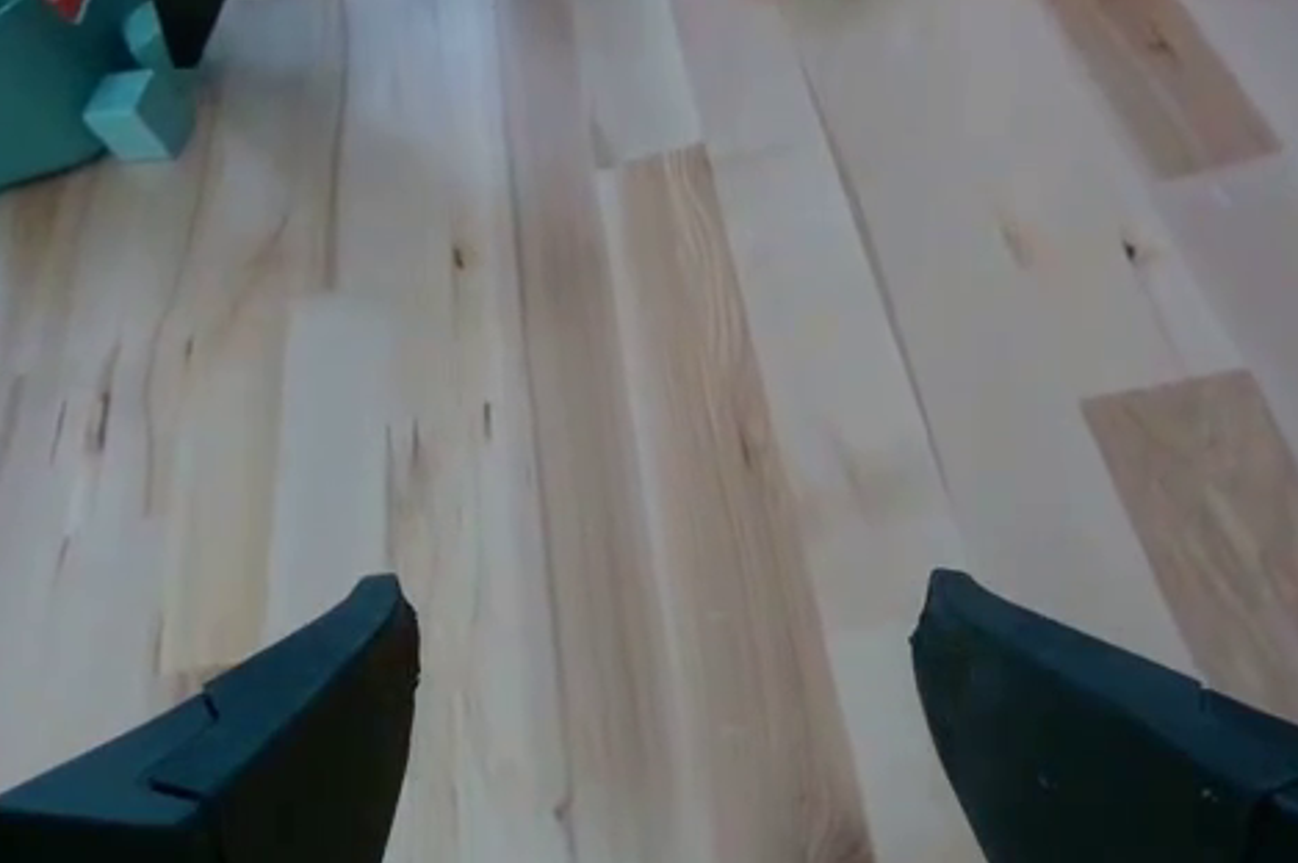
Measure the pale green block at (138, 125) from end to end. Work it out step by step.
True span: about 4.0 cm
Endpoints: (138, 70), (138, 159)
Apparent span = 159 - 70 = 89 px
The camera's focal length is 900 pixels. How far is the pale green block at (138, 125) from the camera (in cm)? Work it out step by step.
Depth = focal length * true span / apparent span = 900 * 4.0 / 89 = 40.4 cm
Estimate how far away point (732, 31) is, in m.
0.378
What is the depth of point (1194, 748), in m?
0.064
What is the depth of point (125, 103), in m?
0.412
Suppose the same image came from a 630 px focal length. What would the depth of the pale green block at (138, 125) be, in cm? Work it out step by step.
Depth = focal length * true span / apparent span = 630 * 4.0 / 89 = 28.3 cm
